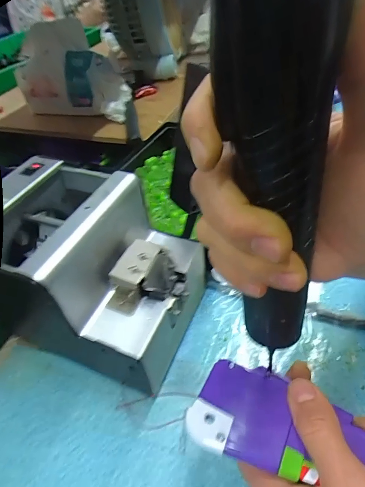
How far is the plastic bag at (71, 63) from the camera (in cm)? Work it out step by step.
Edge pixels: (17, 84), (127, 84)
Physical size ≈ 20.0 cm
Apparent size = 127 − 17 = 110 px
Focal length ≈ 310 px
Distance = focal length × physical size / apparent size = 310 × 20.0 / 110 = 56.4 cm
